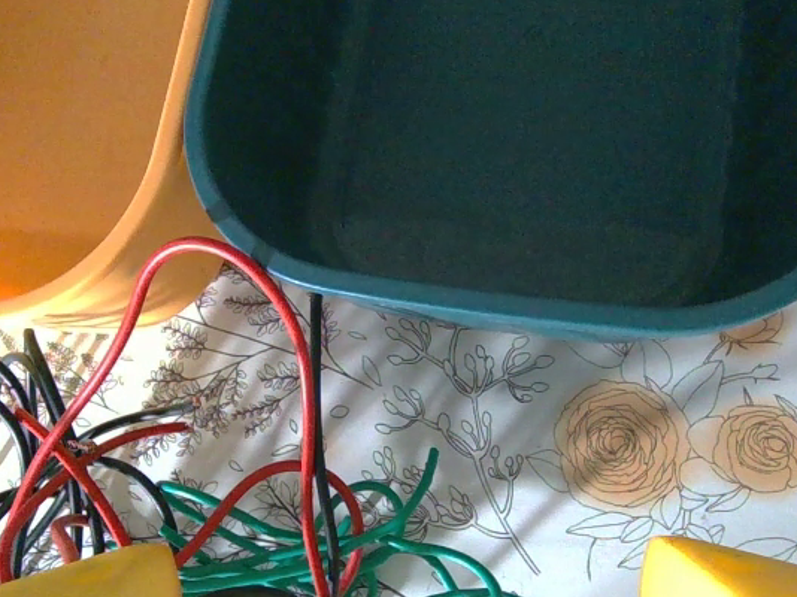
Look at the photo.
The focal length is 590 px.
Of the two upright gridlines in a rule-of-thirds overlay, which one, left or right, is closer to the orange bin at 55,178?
left
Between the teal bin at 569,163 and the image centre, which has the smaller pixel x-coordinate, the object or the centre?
the centre
